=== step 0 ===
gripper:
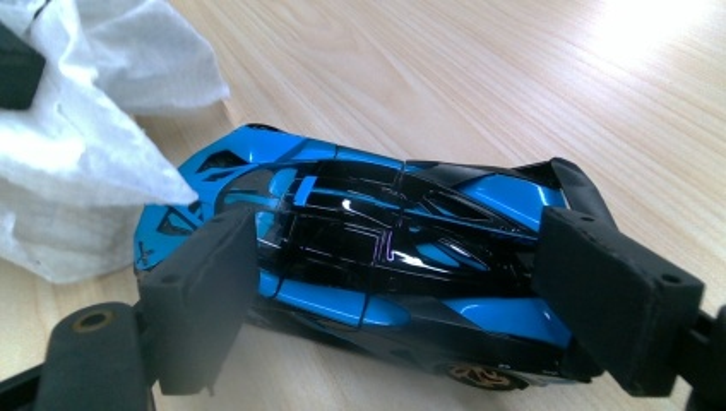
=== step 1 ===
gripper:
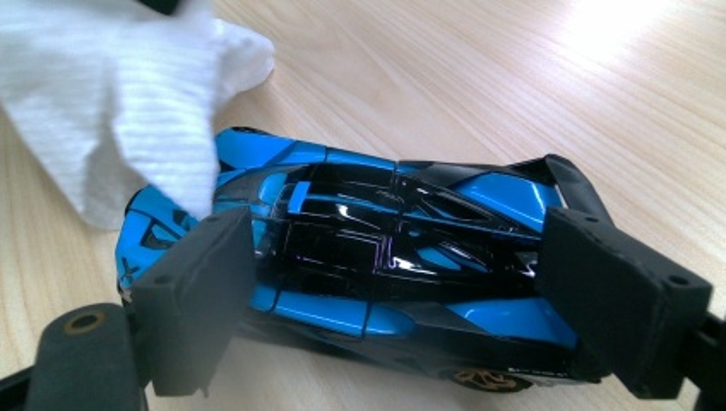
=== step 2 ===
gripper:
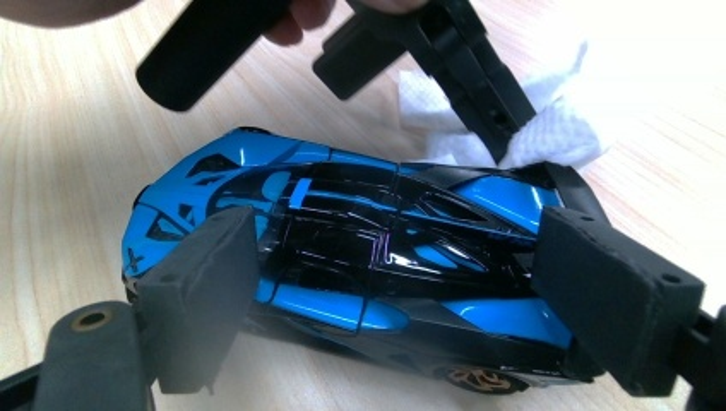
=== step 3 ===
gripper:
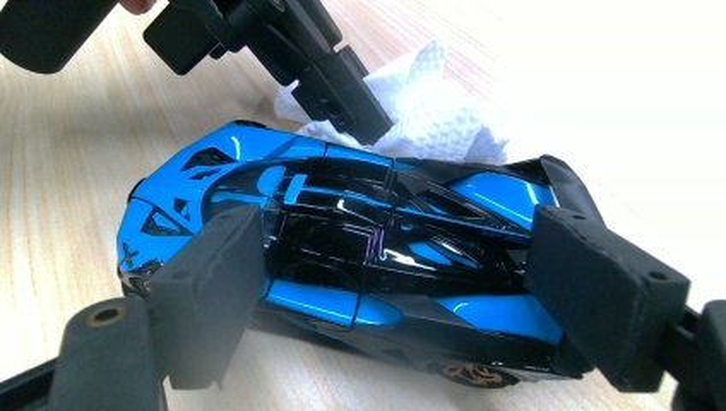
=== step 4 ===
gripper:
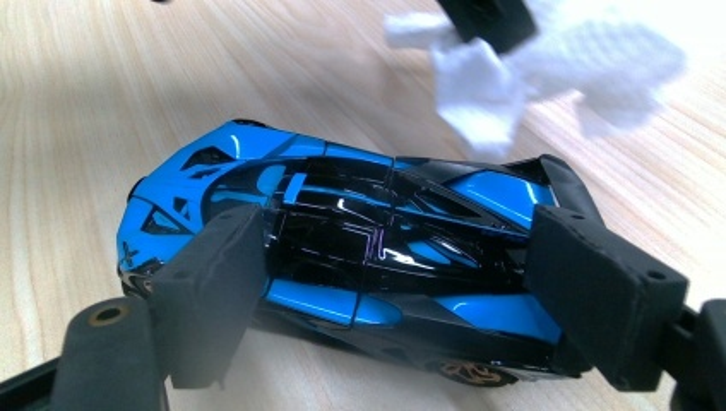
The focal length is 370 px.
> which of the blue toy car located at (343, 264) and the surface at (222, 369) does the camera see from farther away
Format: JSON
{"value": "blue toy car located at (343, 264)"}
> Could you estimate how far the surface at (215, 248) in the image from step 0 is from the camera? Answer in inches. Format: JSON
{"value_in": 2.7}
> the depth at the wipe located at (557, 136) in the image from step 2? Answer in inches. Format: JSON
{"value_in": 4.7}
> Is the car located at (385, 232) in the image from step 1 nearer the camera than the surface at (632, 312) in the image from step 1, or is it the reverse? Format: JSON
{"value": "surface at (632, 312) in the image from step 1"}
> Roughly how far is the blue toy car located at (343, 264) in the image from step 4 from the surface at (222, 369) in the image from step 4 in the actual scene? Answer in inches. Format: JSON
{"value_in": 1.6}
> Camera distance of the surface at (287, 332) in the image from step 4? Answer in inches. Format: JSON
{"value_in": 4.5}
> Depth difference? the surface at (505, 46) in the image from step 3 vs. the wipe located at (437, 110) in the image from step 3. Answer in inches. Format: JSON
{"value_in": 3.5}
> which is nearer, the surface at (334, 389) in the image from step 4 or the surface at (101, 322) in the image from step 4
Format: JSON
{"value": "surface at (101, 322) in the image from step 4"}
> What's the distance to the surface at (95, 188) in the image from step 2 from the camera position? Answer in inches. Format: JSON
{"value_in": 6.0}
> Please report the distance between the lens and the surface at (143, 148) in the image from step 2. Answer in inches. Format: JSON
{"value_in": 6.6}
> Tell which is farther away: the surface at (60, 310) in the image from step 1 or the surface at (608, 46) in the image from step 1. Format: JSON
{"value": "surface at (608, 46) in the image from step 1"}
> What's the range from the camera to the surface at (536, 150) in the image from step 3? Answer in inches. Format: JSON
{"value_in": 6.7}
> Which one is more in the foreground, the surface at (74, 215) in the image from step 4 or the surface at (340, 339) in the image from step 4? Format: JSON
{"value": "surface at (340, 339) in the image from step 4"}
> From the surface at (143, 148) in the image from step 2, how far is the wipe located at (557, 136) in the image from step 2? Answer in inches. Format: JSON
{"value_in": 6.7}
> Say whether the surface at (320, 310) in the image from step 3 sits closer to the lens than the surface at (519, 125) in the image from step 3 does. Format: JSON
{"value": true}
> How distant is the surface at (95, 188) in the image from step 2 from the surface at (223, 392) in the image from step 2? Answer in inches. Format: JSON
{"value_in": 4.1}
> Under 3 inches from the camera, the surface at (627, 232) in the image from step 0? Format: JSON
{"value": false}
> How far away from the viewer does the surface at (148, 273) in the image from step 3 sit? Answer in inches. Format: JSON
{"value_in": 3.5}
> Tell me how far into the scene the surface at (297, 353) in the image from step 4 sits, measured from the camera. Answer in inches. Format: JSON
{"value_in": 4.5}
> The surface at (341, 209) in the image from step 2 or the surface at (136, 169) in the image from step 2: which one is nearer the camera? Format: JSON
{"value": "surface at (341, 209) in the image from step 2"}
